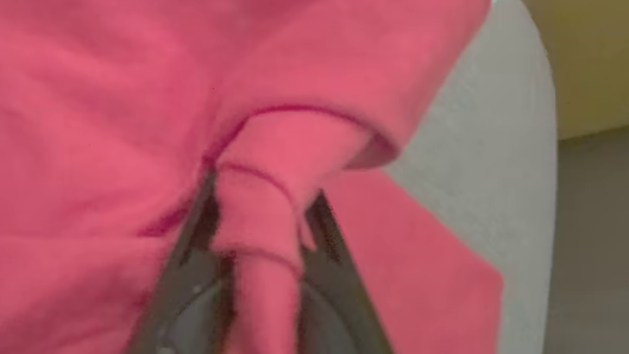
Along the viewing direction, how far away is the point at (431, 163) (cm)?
about 29.3 cm

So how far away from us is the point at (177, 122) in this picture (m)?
about 0.168 m

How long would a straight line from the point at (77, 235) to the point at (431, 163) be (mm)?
about 188 mm

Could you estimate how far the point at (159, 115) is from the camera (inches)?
about 6.6 in

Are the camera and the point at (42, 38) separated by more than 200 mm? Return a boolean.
false

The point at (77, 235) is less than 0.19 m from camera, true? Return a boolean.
true

